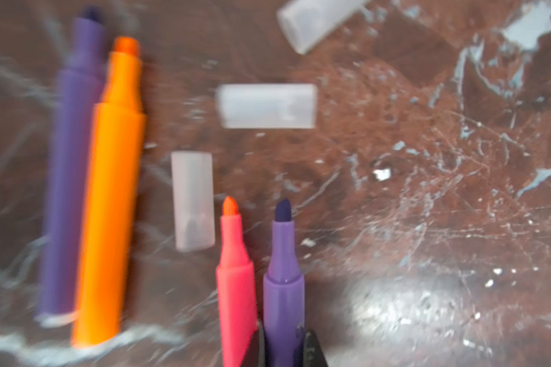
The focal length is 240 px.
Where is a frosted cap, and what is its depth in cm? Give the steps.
Position in the image: (190, 163)
Edges: (191, 151), (196, 249)
Span in the image = √((196 - 191)² + (249 - 151)²) = 98 px
True span ≈ 4.1 cm
Depth = focal length × true span / span in the image = 240 × 4.1 / 98 = 10.0 cm
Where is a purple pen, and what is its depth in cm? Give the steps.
Position in the image: (283, 281)
Edges: (263, 311), (304, 310)
Span in the image = √((304 - 263)² + (311 - 310)²) = 41 px
True span ≈ 1.4 cm
Depth = focal length × true span / span in the image = 240 × 1.4 / 41 = 8.2 cm
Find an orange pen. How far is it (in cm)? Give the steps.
Position in the image: (119, 116)
Edges: (94, 345), (128, 37)
Span in the image = √((128 - 94)² + (345 - 37)²) = 310 px
True span ≈ 12.2 cm
Depth = focal length × true span / span in the image = 240 × 12.2 / 310 = 9.4 cm
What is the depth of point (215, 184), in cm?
10.6
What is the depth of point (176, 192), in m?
0.11
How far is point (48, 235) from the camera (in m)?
0.10
